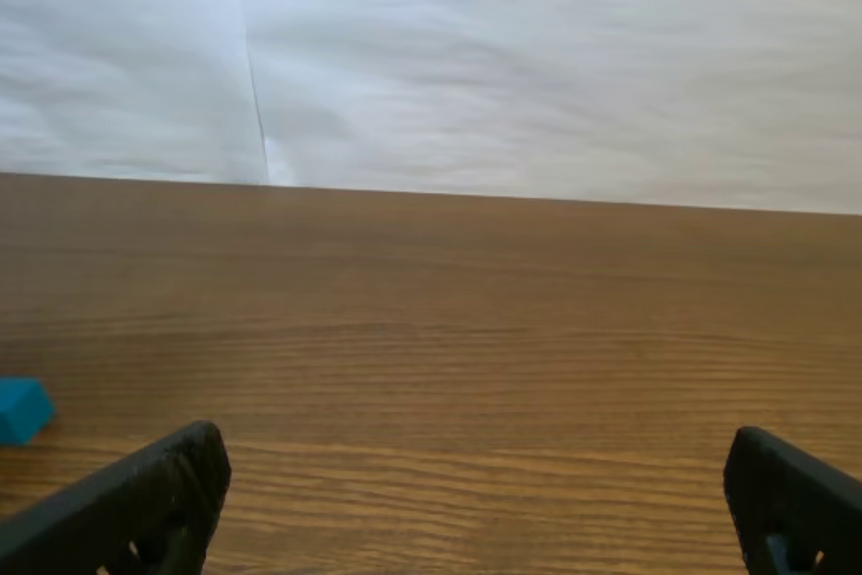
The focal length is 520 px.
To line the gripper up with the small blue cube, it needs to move 26.2 cm to the left.
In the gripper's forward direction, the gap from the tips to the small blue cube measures 14.6 cm.
